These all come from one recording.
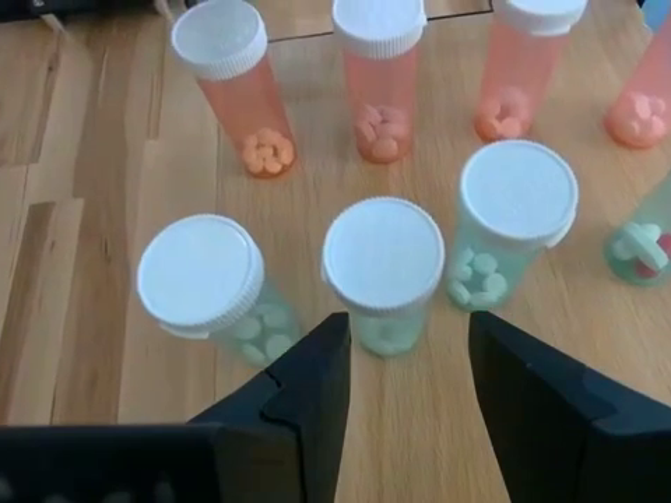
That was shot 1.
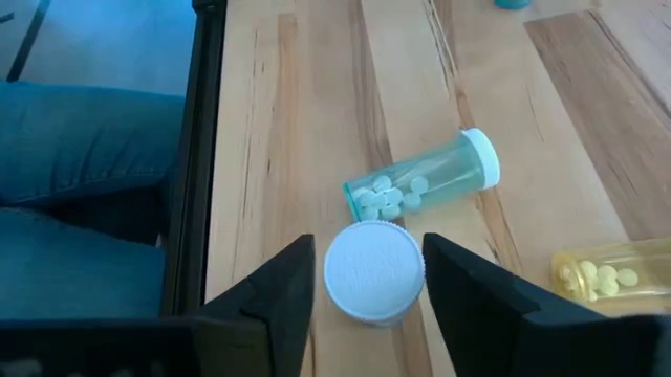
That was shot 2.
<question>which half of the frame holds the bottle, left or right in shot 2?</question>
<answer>Right.</answer>
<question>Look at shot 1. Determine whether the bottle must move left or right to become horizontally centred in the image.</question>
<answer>Right.</answer>
